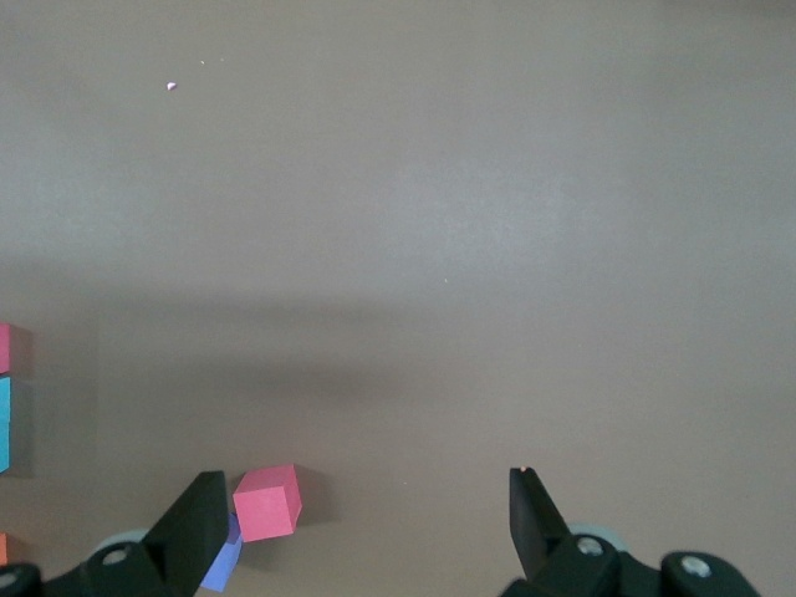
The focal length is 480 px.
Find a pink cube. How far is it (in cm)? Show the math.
Position in the image: (266, 498)
Endpoints: (261, 469), (274, 536)
Size in the image = sqrt((274 - 261)**2 + (536 - 469)**2) = 68 px
Real size ~ 7.8 cm
Distance = focal length * real size / size in the image = 480 * 7.8 / 68 = 55.1 cm
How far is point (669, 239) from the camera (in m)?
0.57
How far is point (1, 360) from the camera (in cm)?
58.5
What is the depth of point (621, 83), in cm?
55.6
